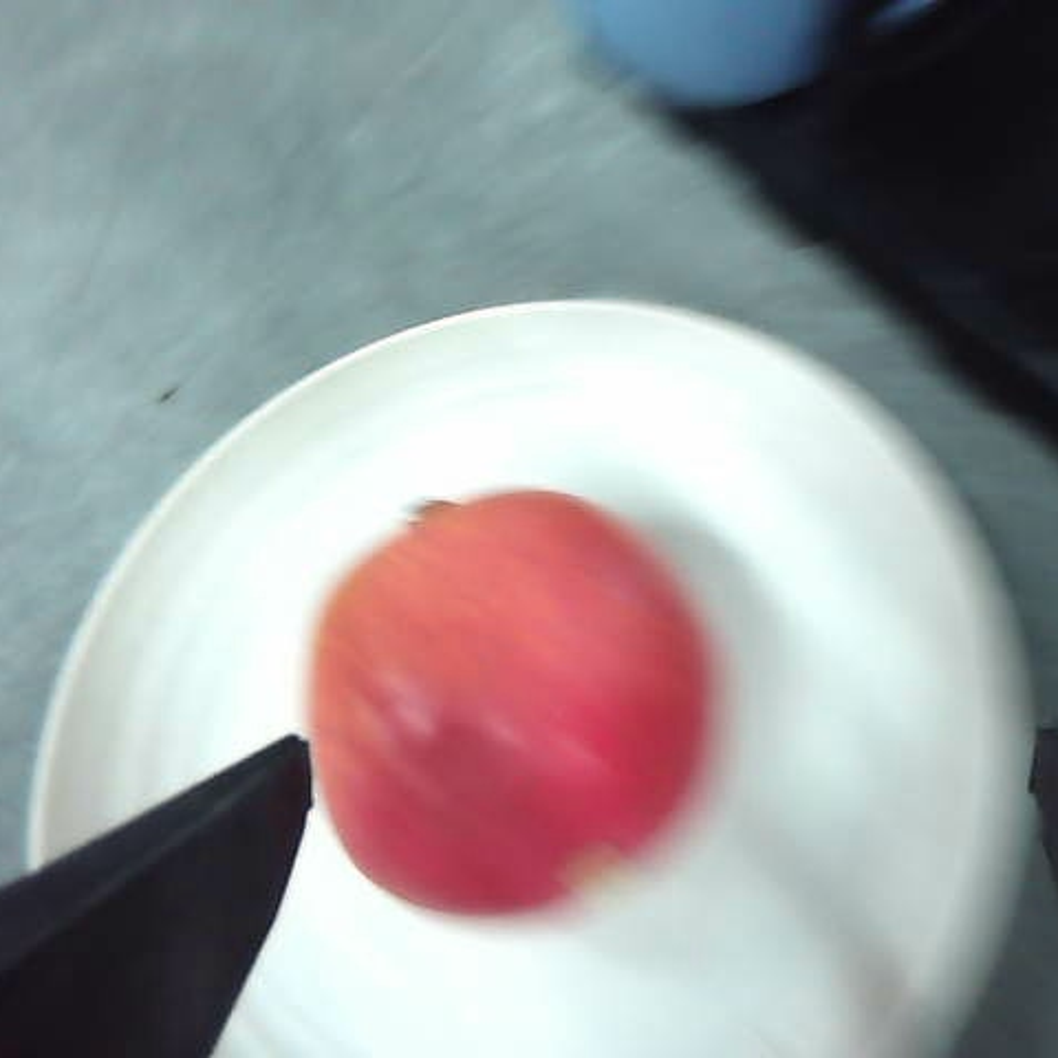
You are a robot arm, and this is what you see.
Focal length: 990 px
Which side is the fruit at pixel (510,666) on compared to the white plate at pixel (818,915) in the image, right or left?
left

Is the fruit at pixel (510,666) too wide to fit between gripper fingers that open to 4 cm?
yep

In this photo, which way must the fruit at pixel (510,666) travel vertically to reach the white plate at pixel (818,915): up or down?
down

